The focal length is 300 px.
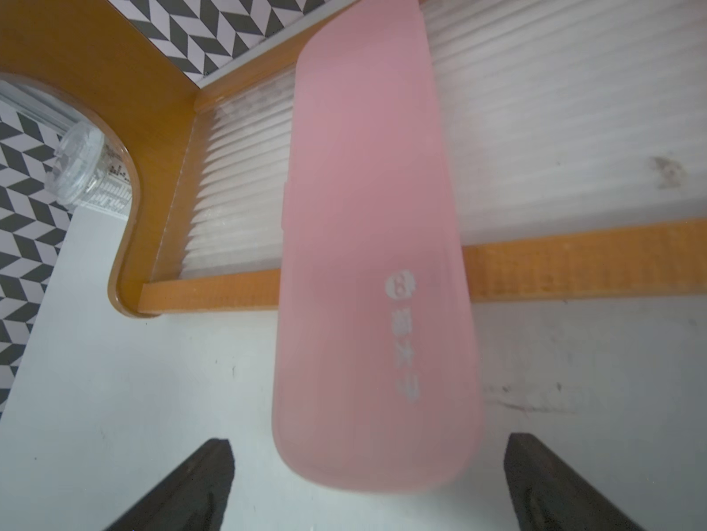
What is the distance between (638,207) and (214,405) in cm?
20.9

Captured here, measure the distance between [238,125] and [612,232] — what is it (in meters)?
0.241

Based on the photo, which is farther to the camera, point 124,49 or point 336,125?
point 124,49

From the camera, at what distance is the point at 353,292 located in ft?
0.389

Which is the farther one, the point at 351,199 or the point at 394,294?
the point at 351,199

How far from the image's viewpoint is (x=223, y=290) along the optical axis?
0.551ft

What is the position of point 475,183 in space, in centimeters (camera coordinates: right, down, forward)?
(5.4, -3.4, 13.5)

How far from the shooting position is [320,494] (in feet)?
0.426

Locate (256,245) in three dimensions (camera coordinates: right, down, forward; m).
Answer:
(-0.062, -0.011, 0.187)

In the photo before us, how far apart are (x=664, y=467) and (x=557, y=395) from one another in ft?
0.098

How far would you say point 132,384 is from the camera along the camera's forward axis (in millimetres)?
204

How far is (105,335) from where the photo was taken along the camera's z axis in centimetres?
23.6

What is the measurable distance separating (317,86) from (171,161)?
14.2cm

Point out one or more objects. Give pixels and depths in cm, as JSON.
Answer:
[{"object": "shelf", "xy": [592, 261], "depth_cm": 9.6}, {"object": "pink pencil case", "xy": [367, 230], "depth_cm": 12.7}]

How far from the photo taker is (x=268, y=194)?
0.641 ft

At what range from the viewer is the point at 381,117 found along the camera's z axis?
14.2 cm

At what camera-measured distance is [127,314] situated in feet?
0.643

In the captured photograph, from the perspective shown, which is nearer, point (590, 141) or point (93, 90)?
point (590, 141)
